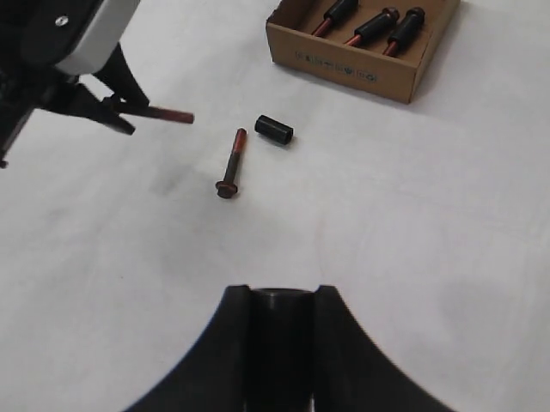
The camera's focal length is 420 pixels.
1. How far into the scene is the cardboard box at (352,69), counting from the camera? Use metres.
0.380
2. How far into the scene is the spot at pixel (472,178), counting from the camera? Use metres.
0.338
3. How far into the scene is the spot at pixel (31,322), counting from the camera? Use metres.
0.344
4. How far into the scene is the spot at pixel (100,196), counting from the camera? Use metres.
0.382
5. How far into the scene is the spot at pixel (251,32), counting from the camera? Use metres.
0.445
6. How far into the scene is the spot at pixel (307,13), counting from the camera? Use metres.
0.447
